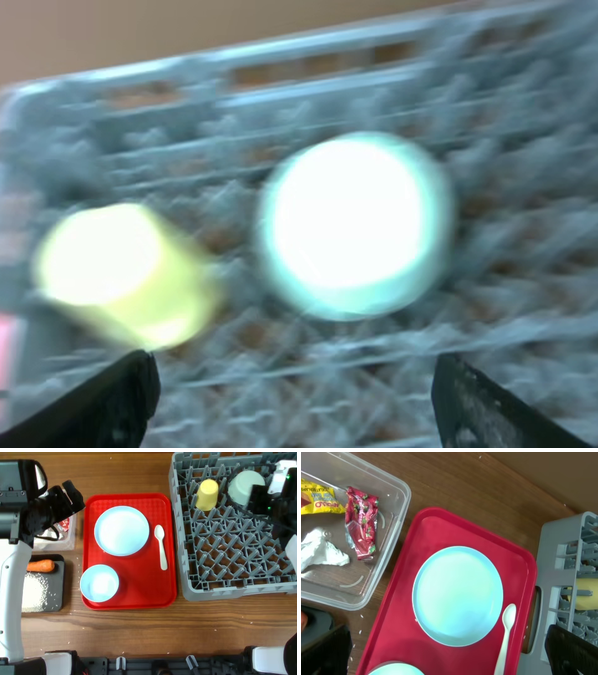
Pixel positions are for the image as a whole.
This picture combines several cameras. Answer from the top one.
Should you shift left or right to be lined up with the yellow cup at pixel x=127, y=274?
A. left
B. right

A

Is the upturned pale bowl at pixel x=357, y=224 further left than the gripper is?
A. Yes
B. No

B

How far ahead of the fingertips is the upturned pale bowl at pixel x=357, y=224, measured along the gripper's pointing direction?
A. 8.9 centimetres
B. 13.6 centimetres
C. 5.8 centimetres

B

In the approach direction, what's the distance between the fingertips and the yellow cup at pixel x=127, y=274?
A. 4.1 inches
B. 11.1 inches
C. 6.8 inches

A

